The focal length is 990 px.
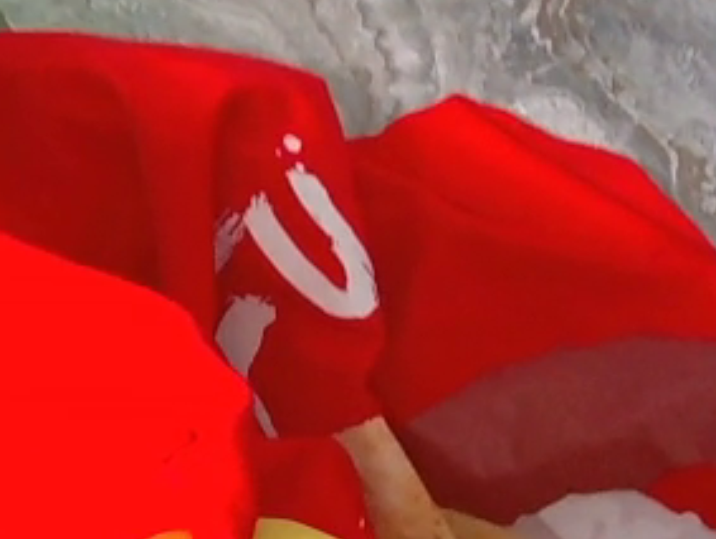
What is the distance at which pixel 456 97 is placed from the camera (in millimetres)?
349

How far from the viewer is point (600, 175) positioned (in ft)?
1.097

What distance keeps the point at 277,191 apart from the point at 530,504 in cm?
11.2

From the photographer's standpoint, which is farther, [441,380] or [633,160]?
[633,160]

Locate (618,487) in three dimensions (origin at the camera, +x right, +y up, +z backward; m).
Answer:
(0.068, -0.057, -0.279)

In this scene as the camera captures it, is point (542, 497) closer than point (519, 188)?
Yes

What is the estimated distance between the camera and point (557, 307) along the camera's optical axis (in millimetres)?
296

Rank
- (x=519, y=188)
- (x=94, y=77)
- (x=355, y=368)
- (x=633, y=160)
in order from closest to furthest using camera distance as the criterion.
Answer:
1. (x=355, y=368)
2. (x=94, y=77)
3. (x=519, y=188)
4. (x=633, y=160)

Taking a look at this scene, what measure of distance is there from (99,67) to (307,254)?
8.7 cm

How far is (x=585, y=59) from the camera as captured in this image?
1.224ft

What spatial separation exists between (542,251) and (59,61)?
15.8 cm

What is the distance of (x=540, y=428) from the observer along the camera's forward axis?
0.940 feet

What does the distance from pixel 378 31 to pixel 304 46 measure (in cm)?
2.9

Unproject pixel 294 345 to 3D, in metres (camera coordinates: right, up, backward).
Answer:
(-0.019, -0.021, -0.284)

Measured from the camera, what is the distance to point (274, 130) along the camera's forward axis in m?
0.295

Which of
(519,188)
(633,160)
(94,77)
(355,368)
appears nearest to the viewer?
(355,368)

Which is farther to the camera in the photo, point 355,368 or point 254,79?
point 254,79

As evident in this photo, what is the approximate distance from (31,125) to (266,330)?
0.099m

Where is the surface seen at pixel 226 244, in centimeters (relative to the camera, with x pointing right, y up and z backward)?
(-3.9, 0.8, -28.7)

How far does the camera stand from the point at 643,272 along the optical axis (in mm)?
296

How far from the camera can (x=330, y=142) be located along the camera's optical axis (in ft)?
0.997

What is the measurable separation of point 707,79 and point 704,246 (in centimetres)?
8.4

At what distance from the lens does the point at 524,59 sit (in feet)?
1.232
